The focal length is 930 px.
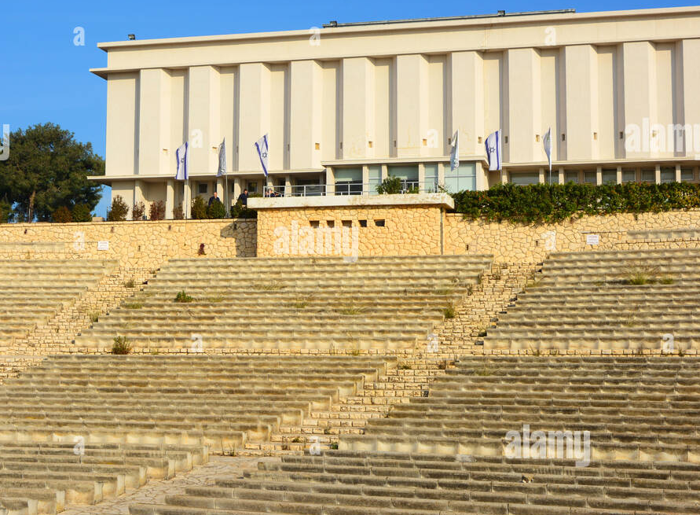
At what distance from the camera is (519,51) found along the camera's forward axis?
43198mm

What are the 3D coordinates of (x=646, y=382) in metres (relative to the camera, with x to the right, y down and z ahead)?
(5.86, 2.47, 18.48)

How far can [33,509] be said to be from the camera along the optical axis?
37.4ft

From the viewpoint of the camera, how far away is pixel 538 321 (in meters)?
23.7

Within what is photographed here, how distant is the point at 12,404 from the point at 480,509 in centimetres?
1224

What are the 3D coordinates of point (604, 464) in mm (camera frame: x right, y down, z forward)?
(3675, 2987, 13472)

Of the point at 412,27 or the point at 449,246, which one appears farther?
the point at 412,27

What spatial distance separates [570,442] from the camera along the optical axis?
600 inches

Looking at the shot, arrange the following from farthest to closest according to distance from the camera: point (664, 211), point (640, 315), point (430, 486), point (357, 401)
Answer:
point (664, 211) → point (640, 315) → point (357, 401) → point (430, 486)

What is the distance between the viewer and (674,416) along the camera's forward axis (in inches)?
647

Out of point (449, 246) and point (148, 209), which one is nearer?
point (449, 246)

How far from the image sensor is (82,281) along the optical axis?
100ft

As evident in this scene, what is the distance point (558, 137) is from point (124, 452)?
32.0m

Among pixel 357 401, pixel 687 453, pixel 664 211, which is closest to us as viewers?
pixel 687 453

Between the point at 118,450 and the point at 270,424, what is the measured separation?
11.4 feet

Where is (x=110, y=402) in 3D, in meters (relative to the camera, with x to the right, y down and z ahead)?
(-5.04, 3.04, 19.26)

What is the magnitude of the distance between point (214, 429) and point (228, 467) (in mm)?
2100

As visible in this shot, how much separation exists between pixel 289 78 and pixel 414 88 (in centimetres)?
618

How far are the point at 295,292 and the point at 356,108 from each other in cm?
1789

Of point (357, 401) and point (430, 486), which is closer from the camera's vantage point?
point (430, 486)

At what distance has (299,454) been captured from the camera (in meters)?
16.0

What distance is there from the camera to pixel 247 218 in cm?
3492

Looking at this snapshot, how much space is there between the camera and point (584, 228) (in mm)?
32699
